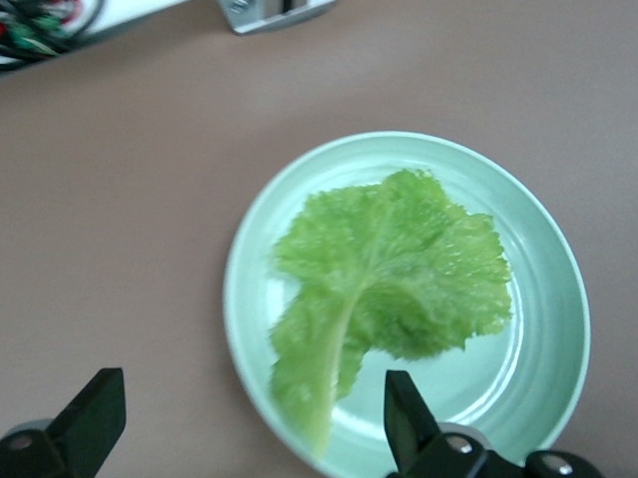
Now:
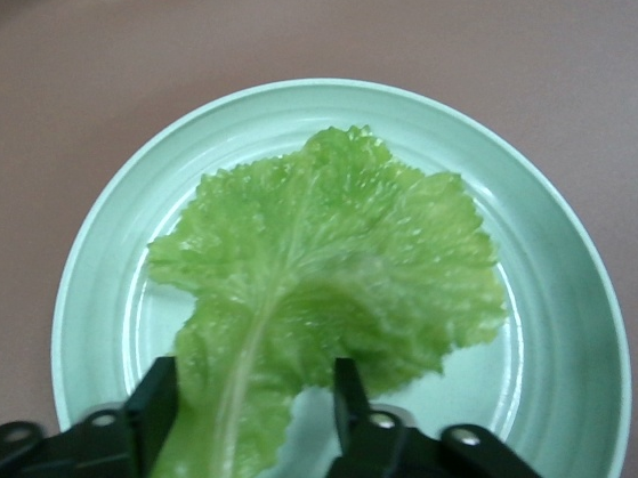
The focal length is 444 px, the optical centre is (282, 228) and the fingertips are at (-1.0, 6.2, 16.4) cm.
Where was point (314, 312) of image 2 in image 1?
[382, 300]
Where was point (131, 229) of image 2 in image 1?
[263, 231]
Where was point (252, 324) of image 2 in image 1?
[344, 305]
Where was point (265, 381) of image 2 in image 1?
[348, 342]
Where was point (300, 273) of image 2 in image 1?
[377, 275]
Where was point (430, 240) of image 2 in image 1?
[466, 260]
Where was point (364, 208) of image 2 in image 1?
[421, 230]
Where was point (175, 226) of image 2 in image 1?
[289, 230]
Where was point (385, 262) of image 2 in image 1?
[435, 274]
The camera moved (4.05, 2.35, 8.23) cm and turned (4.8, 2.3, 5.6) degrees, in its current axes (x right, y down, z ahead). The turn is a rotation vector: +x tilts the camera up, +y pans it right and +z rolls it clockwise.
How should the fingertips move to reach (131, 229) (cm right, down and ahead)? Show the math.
Same point in image 1: (263, 231)
Lens distortion: small
With the camera's turn undone = (263, 231) rotated by (-4.8, -2.3, -5.6) degrees = (247, 271)
Shift in x = 247 - 131 = 116 px
Pixels from centre = 247 - 282 = -35 px
Depth = (focal length × move right - pixels from centre × move ahead) / shift = (444 × 4.05 - (-35) × 8.23) / 116 = (1798.2 - (-288.05)) / 116 = 2086.25 / 116 = 18.0 cm
Right of the camera = (x - centre x) × depth / focal length = (131 - 282) × 18.0 / 444 = -6.1 cm
Down from the camera = (y - centre y) × depth / focal length = (229 - 228) × 18.0 / 444 = 0.0 cm
From the fingertips = (right, down, depth) - fingertips = (-6.1, 0.0, 18.0) - (-1.0, 6.2, 16.4) = (-5.1, -6.2, 1.6) cm
If I closed now, would that point be between the fingertips? no
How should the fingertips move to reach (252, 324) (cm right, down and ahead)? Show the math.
Same point in image 1: (344, 305)
Lens distortion: small
With the camera's turn undone = (344, 305) rotated by (-4.8, -2.3, -5.6) degrees = (336, 338)
Shift in x = 336 - 252 = 84 px
Pixels from centre = 336 - 282 = 54 px
Depth = (focal length × move right - pixels from centre × move ahead) / shift = (444 × 4.05 - 54 × 8.23) / 84 = (1798.2 - 444.42) / 84 = 1353.78 / 84 = 16.1 cm
Right of the camera = (x - centre x) × depth / focal length = (252 - 282) × 16.1 / 444 = -1.1 cm
Down from the camera = (y - centre y) × depth / focal length = (324 - 228) × 16.1 / 444 = 3.5 cm
From the fingertips = (right, down, depth) - fingertips = (-1.1, 3.5, 16.1) - (-1.0, 6.2, 16.4) = (-0.1, -2.7, -0.3) cm
If I closed now, would that point be between the fingertips? no
